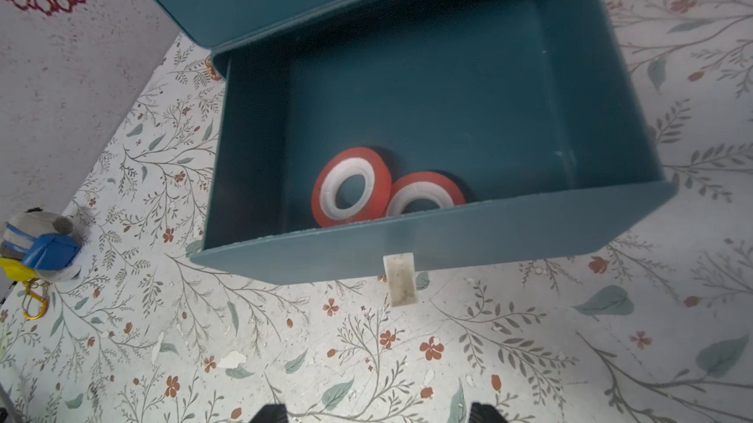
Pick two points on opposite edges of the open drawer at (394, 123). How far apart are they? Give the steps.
Real span ≈ 18.7 cm
Opposite edges: (219, 140), (638, 101)
Span in pixels = √((638 − 219)² + (140 − 101)²) = 421 px
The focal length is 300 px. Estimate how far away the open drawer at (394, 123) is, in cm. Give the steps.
Distance = focal length × real span / span in pixels = 300 × 18.7 / 421 = 13.3 cm
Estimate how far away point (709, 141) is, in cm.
21.0
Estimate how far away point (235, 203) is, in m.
0.17
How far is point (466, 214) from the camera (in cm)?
10.2
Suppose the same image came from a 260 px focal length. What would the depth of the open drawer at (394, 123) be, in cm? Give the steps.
Distance = focal length × real span / span in pixels = 260 × 18.7 / 421 = 11.5 cm
